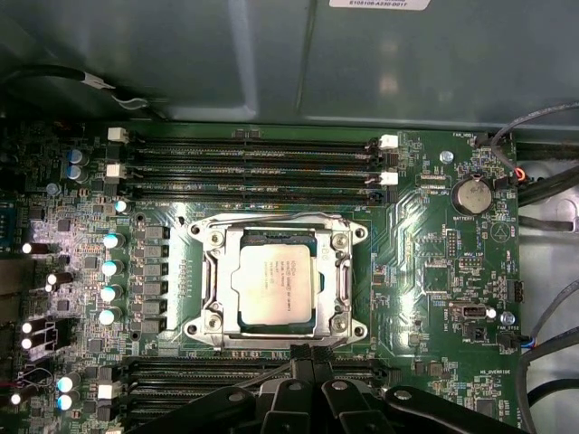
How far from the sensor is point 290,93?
17.3cm

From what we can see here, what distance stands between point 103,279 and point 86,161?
0.224 ft

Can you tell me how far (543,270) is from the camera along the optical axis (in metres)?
0.225

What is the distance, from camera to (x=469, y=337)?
206 millimetres

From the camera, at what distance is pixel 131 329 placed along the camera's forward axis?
0.651 feet

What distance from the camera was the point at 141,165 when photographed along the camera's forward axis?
202 mm

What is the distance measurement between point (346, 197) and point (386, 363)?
0.319 feet

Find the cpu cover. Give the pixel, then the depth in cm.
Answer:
(341, 285), 19.9 cm

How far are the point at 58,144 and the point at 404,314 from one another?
0.223m

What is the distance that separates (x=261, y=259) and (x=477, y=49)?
13.7 cm

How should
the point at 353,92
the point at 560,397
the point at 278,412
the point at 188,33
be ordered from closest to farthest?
1. the point at 278,412
2. the point at 188,33
3. the point at 353,92
4. the point at 560,397

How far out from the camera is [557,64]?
14.2 centimetres

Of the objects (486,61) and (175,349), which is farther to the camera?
(175,349)

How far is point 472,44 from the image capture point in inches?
5.06

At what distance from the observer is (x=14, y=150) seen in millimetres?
202

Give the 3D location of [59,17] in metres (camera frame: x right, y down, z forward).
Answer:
(-0.080, -0.071, 0.123)

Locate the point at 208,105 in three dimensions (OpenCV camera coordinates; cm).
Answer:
(-4.5, -6.4, 19.7)

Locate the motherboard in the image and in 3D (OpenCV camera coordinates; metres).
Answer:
[433, 298], at (0.084, 0.045, 0.207)

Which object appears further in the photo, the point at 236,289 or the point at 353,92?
the point at 236,289
